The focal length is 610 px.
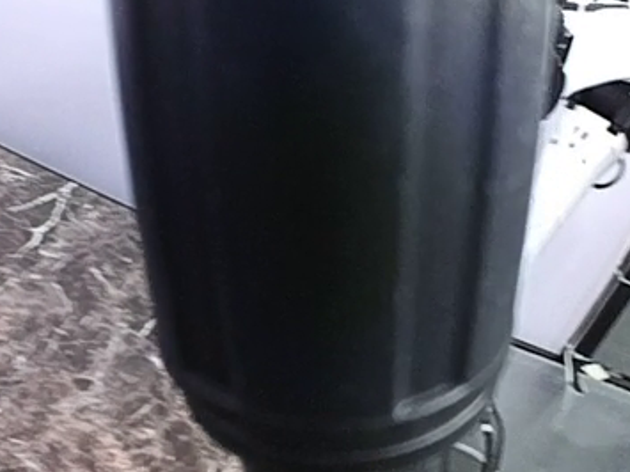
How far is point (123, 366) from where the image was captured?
499 mm

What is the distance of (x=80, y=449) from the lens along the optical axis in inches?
15.99

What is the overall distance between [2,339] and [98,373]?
3.41 inches

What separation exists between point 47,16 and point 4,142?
20.0cm

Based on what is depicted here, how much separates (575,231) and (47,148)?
720 mm

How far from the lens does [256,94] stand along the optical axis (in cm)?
3.9

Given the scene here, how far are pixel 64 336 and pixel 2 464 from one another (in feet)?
0.49

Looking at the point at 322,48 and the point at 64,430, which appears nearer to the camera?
the point at 322,48

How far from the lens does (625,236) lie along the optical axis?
0.72 metres

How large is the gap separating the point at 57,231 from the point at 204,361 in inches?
24.73

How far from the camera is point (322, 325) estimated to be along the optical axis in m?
0.05

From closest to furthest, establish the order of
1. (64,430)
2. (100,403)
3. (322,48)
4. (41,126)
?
(322,48) → (64,430) → (100,403) → (41,126)

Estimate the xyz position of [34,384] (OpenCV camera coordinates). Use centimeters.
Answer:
(-22.0, 11.8, 43.7)

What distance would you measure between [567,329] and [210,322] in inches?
32.77

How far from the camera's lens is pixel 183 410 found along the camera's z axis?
1.589 feet

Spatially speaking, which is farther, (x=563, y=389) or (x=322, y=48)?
(x=563, y=389)

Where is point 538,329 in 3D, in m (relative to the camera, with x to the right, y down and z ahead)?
(0.308, 0.131, 0.799)

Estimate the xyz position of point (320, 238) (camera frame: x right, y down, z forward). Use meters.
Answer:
(0.000, 0.000, 0.044)

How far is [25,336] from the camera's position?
1.559ft

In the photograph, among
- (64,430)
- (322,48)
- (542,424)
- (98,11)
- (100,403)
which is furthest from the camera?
(98,11)

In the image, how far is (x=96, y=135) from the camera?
0.77 m

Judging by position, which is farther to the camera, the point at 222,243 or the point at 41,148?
the point at 41,148

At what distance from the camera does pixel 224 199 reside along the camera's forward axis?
0.04m
